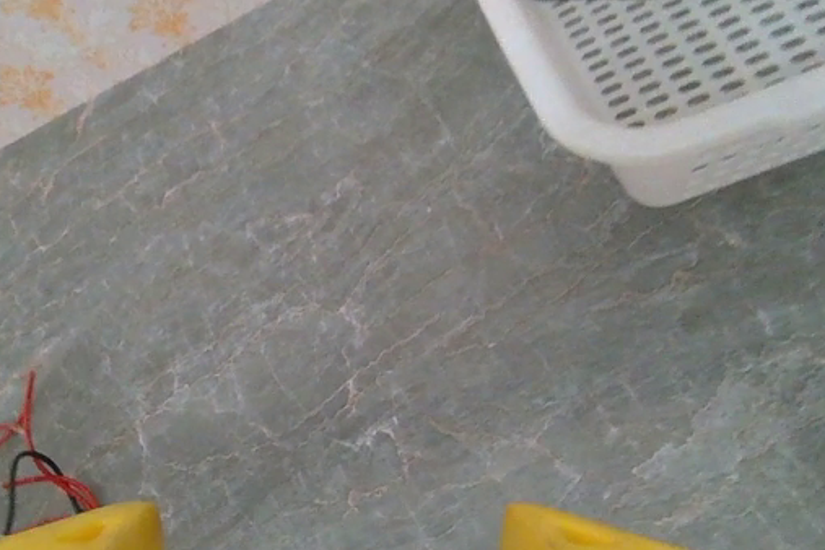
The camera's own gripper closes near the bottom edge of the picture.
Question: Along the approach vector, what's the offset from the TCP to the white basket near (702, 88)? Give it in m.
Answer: Approx. 0.261 metres.

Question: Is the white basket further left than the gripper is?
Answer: Nope.

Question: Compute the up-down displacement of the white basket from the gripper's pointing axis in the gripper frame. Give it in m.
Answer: Up 0.027 metres.

